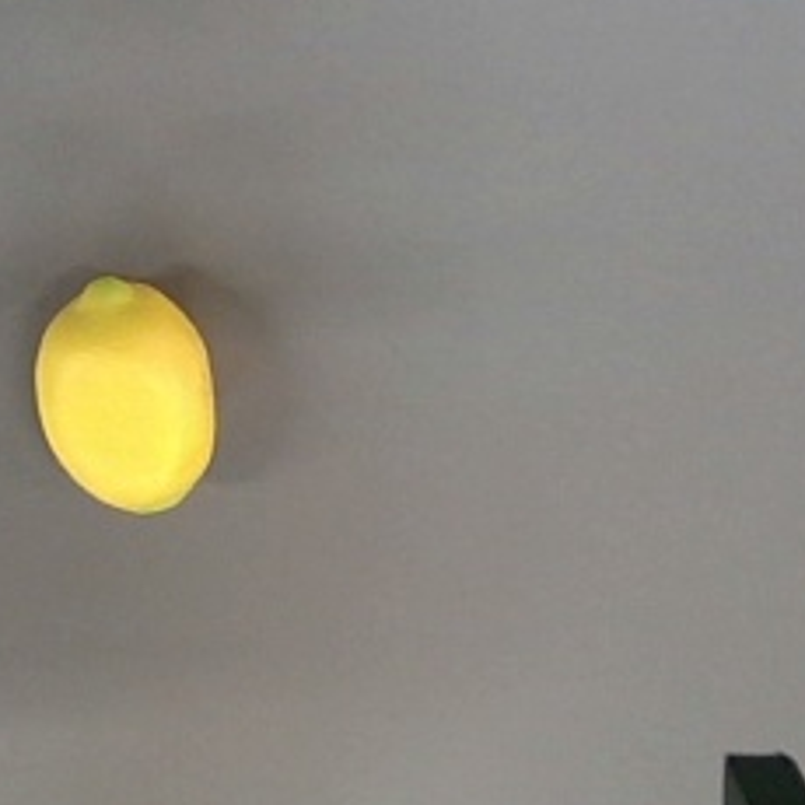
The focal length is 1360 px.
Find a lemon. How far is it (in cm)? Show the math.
Position in the image: (120, 369)
Opposite edges: (126, 281), (126, 509)
Span in pixels = 509 − 281 = 228 px
Actual span ≈ 8.4 cm
Depth = focal length × actual span ÷ span in pixels = 1360 × 8.4 ÷ 228 = 50.1 cm
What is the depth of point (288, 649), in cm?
57.6
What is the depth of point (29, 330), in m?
0.528
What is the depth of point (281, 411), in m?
0.542
